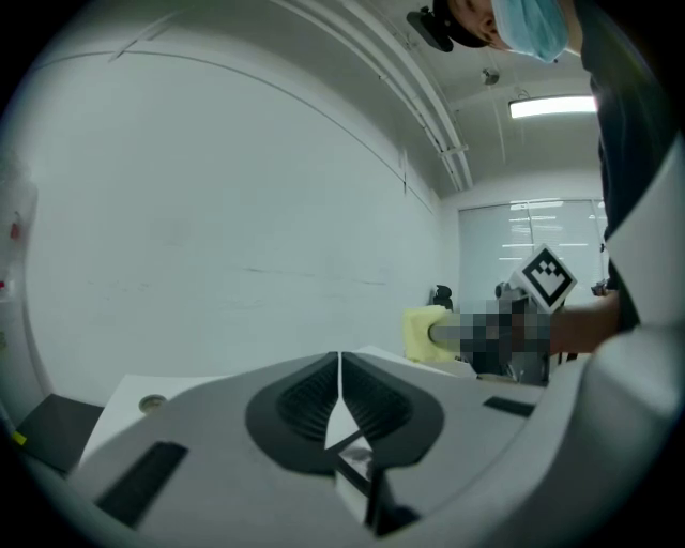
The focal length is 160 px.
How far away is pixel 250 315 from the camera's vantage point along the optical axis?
0.626 metres

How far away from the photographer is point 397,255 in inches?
56.29

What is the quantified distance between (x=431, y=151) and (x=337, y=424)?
3.938 metres

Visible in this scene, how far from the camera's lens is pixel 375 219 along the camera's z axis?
119.9cm

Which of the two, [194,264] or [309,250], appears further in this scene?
[309,250]

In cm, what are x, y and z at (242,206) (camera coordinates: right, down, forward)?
(-42.7, -29.1, 59.4)

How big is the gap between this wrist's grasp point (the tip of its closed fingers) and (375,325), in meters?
1.175

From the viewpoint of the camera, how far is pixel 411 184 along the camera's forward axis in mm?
1721

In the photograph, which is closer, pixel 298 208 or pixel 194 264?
pixel 194 264

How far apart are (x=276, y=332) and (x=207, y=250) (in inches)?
18.13

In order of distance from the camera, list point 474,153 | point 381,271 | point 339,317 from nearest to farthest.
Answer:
1. point 339,317
2. point 381,271
3. point 474,153

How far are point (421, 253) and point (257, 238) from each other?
1759 millimetres

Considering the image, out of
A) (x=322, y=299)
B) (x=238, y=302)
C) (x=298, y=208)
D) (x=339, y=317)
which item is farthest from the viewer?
(x=339, y=317)

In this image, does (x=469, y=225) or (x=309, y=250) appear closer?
(x=309, y=250)

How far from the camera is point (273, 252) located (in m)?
0.695

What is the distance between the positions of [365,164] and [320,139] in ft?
1.422

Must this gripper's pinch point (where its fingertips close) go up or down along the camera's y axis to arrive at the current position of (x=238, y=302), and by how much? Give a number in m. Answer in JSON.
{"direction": "down", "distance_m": 0.063}

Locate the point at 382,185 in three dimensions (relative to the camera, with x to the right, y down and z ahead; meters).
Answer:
(0.347, -0.774, 1.286)

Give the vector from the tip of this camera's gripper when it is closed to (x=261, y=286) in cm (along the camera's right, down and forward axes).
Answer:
(-36.2, 0.0, 55.1)

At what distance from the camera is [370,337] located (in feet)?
3.845

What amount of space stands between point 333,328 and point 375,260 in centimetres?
58.3

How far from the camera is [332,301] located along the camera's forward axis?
921 millimetres

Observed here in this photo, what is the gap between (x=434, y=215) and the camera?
223.1 cm

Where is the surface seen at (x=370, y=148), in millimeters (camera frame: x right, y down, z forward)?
(245, -1102, 1191)

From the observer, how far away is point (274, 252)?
699 mm

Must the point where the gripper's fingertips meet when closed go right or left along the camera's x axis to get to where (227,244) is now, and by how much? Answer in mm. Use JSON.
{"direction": "left", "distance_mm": 471}

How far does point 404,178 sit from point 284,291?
172.3 centimetres
